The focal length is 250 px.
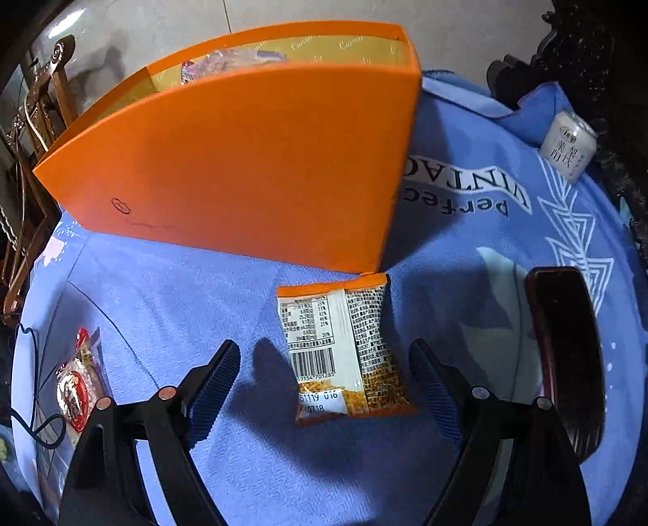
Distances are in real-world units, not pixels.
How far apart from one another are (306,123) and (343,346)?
0.094 meters

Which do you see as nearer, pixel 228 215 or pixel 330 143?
pixel 330 143

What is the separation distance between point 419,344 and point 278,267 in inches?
3.73

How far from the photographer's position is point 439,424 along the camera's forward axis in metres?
0.074

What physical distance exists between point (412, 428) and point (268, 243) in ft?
0.412

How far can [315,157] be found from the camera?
7.6 centimetres

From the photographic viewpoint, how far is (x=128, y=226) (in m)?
0.154

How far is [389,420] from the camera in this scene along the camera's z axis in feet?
0.357

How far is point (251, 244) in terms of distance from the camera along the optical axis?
0.141m

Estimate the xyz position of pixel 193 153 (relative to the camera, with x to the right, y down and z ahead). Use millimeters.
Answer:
(-52, -48, 80)

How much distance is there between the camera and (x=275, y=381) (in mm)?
124

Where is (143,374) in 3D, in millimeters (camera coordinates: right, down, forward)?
(-122, 66, 125)

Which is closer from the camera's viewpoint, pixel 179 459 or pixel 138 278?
pixel 179 459

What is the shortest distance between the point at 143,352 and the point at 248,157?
0.145 metres

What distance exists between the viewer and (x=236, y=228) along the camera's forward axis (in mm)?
127

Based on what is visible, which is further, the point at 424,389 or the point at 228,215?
the point at 228,215

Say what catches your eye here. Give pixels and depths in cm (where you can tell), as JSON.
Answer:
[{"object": "white can", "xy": [569, 146]}, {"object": "orange-edged snack packet", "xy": [344, 348], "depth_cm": 11.3}, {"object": "dark phone", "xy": [567, 360]}]

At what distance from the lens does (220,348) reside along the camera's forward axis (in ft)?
0.339
